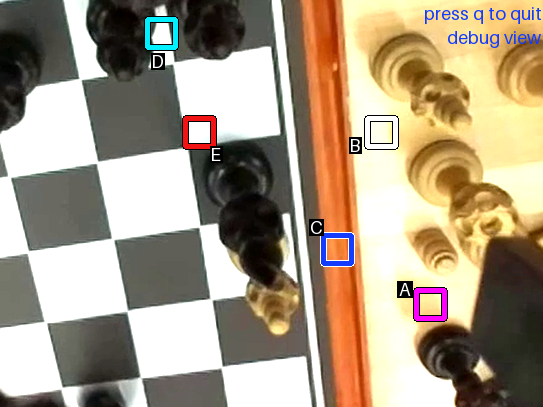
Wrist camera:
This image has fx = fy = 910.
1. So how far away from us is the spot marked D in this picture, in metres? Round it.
0.37
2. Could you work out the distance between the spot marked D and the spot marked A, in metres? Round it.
0.20
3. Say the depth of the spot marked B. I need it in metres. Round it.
0.42
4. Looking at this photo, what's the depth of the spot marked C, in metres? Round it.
0.43
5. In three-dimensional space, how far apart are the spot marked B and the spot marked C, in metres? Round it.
0.06
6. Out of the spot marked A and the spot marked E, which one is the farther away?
spot marked A
